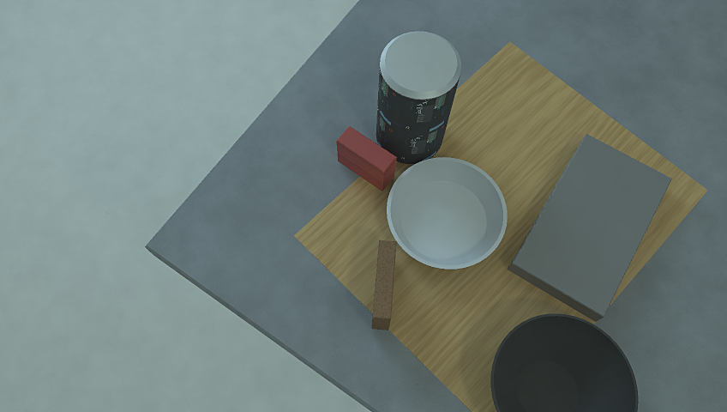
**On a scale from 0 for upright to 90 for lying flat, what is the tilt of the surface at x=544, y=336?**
38 deg.

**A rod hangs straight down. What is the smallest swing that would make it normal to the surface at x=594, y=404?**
46 deg.

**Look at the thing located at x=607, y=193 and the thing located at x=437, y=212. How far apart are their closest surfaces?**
1.8 cm.

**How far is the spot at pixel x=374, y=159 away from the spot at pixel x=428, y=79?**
9.4 cm.

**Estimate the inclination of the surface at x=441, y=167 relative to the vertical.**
26 deg.

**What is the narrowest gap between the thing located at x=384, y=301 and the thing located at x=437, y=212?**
0.6 cm.

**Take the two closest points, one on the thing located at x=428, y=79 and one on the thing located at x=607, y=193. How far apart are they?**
11.2 cm.

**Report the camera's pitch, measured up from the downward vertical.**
23 deg.

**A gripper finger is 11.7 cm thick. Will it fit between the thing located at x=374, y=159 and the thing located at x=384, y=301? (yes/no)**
No.

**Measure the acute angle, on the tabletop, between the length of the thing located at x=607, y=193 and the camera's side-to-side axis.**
57 deg.

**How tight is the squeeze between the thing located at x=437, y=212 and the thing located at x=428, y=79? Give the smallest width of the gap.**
0.7 cm.

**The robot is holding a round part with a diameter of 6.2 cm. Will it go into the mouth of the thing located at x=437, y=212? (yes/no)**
Yes.

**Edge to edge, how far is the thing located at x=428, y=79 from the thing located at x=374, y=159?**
1.2 cm.

